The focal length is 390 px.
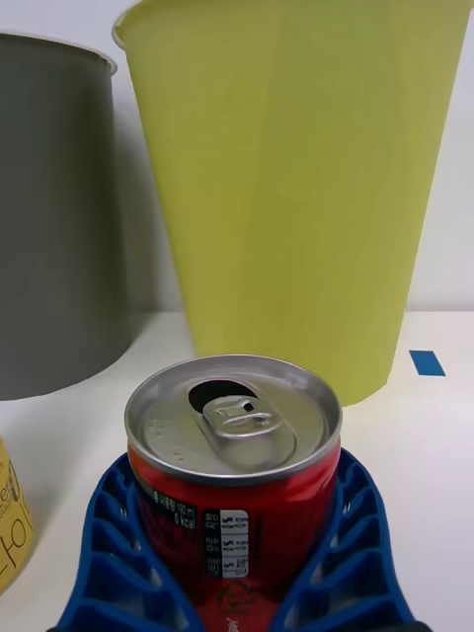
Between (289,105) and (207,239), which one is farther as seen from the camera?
(207,239)

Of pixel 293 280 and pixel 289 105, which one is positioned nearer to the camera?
pixel 289 105

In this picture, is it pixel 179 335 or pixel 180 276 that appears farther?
pixel 179 335

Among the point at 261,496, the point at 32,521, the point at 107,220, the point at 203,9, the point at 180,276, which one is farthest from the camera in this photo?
the point at 107,220

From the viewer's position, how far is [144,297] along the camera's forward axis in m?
0.430

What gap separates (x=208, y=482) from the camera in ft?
0.302

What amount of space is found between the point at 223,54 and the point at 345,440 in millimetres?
211

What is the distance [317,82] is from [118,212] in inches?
8.08

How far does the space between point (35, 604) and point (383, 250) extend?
232 millimetres

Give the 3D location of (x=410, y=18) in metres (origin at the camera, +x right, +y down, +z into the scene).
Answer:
(0.073, -0.125, 0.160)

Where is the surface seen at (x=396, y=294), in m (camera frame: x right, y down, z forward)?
(0.101, -0.014, 0.243)

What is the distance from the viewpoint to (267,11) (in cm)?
15.4

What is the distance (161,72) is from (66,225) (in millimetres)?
125

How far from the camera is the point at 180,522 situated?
0.319 ft

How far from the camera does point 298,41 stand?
0.158 metres

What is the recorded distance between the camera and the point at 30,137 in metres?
0.228

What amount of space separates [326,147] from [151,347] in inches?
9.49

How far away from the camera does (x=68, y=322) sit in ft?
0.943

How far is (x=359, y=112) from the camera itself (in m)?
0.174

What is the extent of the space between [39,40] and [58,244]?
11.6 centimetres

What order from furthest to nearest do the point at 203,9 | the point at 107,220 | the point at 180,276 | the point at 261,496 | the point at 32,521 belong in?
the point at 107,220 → the point at 180,276 → the point at 32,521 → the point at 203,9 → the point at 261,496

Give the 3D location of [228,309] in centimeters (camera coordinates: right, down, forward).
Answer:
(-0.4, -0.4, 23.7)

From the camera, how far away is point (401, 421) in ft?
0.800
